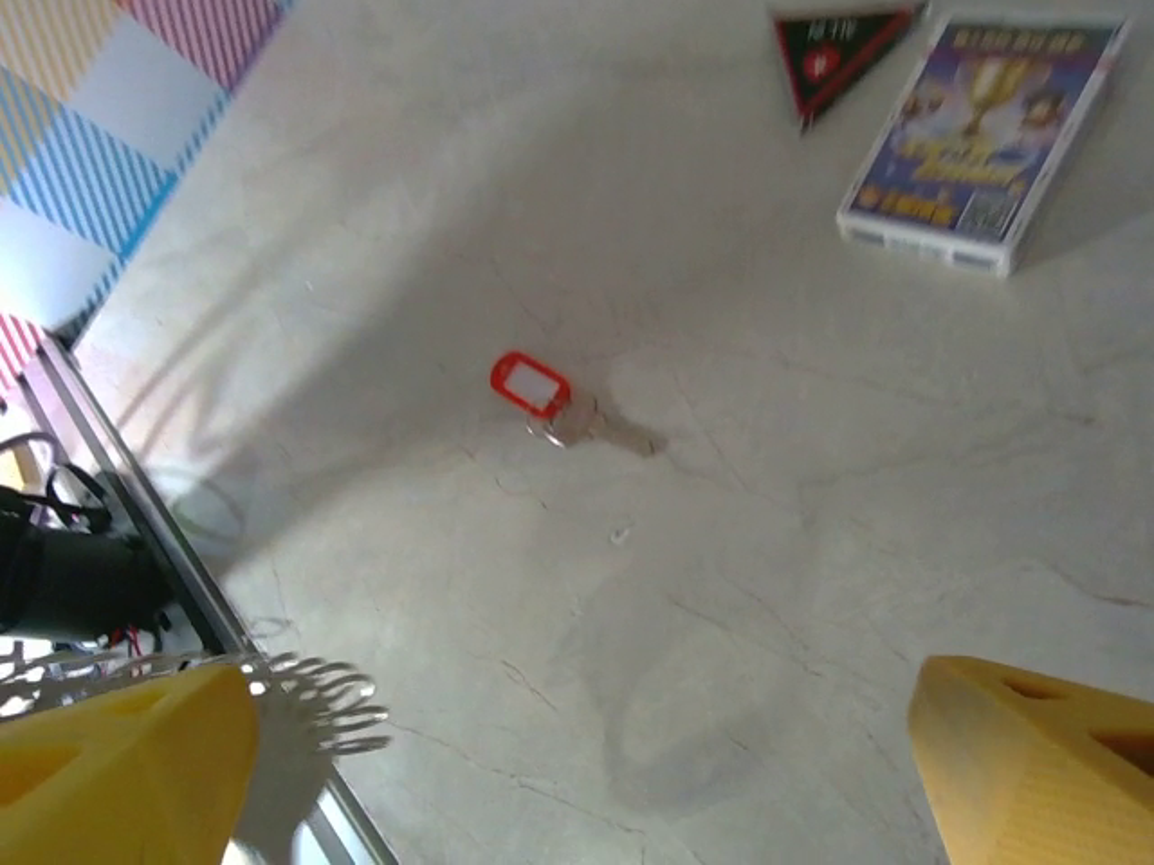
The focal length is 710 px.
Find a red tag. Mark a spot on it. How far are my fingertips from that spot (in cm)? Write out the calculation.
Where the fingertips would meet: at (580, 702), depth ≈ 9.3 cm
Red tag: at (523, 379), depth ≈ 32.9 cm
Ahead = object depth − fingertip depth = 32.9 − 9.3 = 23.6 cm
Right of the fingertips ≈ -2.2 cm
Down from the fingertips ≈ -6.1 cm
Total distance = √(ahead² + right² + down²) = √(23.6² + (-2.2)² + (-6.1)²) = 24.5 cm
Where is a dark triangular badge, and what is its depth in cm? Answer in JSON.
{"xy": [832, 49], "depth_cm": 29.4}
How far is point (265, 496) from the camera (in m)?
0.400
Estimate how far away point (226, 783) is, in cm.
8.8
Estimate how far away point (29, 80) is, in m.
0.526
